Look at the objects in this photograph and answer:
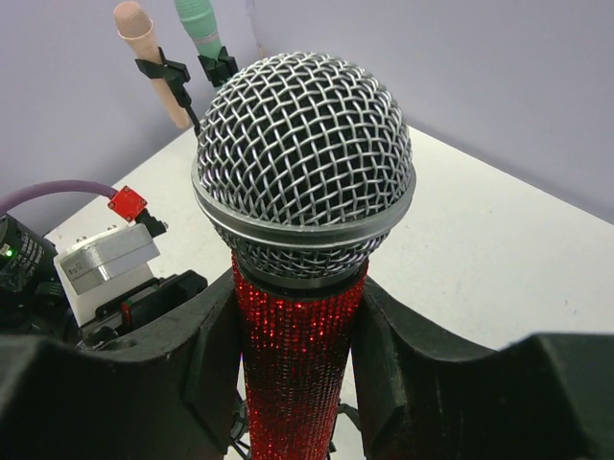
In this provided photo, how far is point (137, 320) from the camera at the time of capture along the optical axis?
242mm

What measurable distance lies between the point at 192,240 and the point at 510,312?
0.56 metres

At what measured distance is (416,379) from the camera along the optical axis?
62mm

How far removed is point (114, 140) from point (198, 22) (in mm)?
478

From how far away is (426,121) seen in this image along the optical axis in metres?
0.76

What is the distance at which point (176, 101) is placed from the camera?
0.65 m

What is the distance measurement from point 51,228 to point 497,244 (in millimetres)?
920

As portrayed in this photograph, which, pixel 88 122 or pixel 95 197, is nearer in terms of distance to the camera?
pixel 88 122

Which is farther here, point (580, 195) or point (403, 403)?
point (580, 195)

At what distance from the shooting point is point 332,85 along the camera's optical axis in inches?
3.10

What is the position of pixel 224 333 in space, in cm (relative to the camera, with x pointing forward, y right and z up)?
(10.7, -2.3, -3.0)

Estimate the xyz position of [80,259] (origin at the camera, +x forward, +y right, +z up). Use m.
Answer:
(0.219, -0.131, -0.018)

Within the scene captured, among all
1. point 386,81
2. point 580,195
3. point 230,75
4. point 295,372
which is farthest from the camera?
point 386,81

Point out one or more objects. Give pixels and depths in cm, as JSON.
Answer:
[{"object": "mint green microphone", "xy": [200, 24], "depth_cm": 48.0}, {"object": "pink microphone", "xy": [144, 48], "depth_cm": 55.4}]

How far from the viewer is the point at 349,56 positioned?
31.08 inches

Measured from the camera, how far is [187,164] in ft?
2.77

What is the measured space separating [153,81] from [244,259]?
2.058 ft

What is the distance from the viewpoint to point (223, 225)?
0.265 ft
